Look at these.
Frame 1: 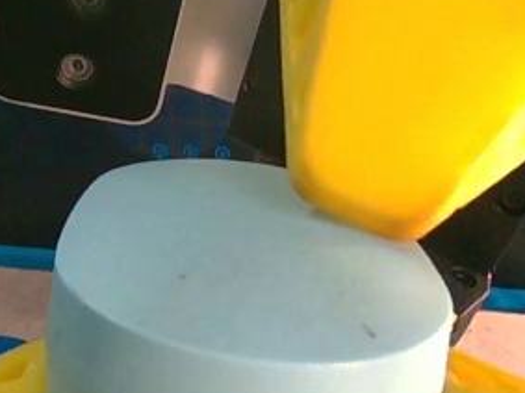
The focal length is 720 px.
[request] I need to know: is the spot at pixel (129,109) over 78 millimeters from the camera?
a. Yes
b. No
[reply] a
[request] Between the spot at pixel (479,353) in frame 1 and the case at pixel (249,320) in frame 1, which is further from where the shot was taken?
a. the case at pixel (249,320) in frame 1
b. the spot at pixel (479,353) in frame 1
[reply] b
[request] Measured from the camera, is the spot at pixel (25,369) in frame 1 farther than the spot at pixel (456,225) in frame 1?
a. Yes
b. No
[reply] b
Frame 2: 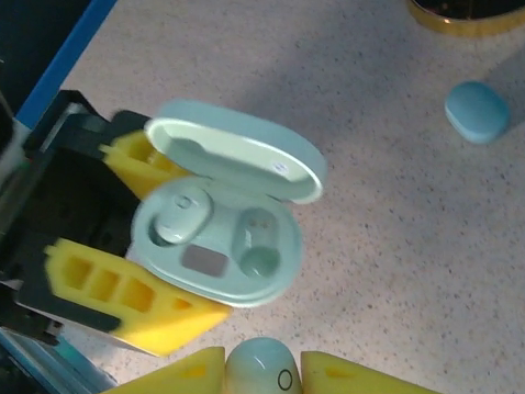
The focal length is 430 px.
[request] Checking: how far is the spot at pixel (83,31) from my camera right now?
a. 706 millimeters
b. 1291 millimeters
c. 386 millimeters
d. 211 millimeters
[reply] a
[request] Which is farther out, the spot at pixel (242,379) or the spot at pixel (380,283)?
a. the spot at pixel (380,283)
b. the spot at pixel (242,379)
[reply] a
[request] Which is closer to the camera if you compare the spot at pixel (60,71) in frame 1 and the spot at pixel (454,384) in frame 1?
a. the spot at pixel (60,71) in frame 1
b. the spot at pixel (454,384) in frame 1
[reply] b
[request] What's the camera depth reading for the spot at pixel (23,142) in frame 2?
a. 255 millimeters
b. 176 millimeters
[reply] b
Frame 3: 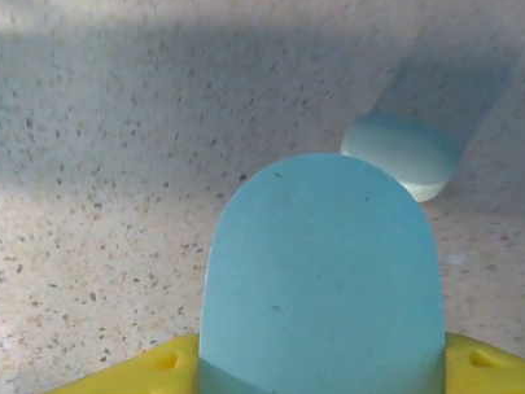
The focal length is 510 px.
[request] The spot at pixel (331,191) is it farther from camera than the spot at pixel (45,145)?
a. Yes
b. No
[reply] b
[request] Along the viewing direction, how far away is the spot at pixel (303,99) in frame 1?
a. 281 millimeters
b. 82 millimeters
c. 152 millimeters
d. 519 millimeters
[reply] b
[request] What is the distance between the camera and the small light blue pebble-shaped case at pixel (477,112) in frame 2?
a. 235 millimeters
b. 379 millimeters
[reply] b
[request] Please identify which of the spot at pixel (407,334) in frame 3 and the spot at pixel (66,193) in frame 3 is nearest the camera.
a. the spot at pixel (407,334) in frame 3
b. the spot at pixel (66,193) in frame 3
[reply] a
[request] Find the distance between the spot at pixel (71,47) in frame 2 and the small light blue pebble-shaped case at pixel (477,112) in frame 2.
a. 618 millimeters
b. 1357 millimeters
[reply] a
